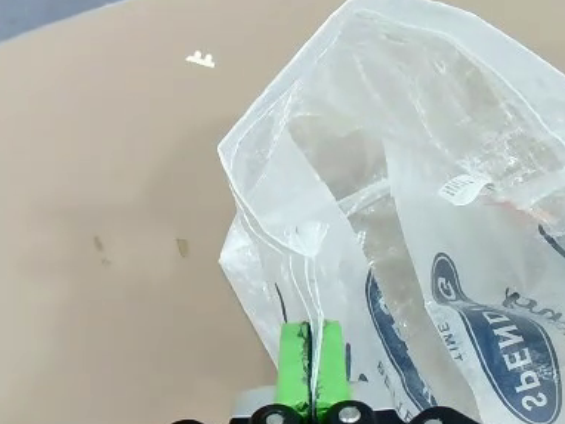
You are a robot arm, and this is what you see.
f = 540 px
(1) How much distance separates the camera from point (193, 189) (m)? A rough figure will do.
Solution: 0.37 m
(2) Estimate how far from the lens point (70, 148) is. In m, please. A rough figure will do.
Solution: 0.37 m
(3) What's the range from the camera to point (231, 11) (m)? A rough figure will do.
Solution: 0.39 m
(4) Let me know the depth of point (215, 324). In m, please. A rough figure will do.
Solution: 0.37 m
